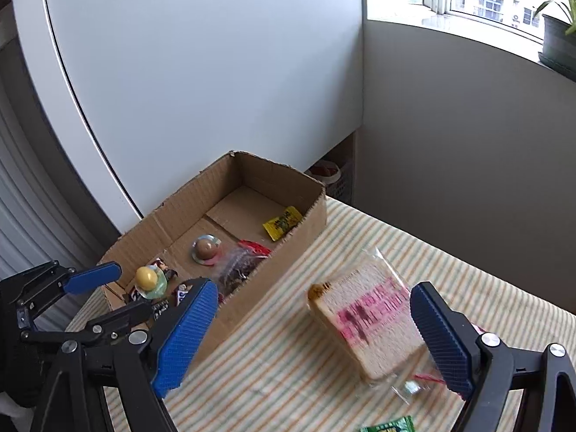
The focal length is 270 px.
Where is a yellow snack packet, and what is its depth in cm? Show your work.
Position in the image: (277, 226)
Edge pixels: (268, 233), (299, 212)
Apparent size = √((299 − 268)² + (233 − 212)²) = 37 px
True size ≈ 4.6 cm
Distance from the camera = focal length × true size ÷ apparent size = 270 × 4.6 ÷ 37 = 33.6 cm
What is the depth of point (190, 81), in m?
0.310
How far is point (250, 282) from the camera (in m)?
0.229
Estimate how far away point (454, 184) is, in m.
0.665
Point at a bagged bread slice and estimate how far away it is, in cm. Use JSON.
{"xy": [365, 307], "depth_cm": 22.2}
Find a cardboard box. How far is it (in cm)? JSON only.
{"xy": [243, 191], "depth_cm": 39.0}
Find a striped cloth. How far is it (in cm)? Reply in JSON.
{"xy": [270, 415], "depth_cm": 18.7}
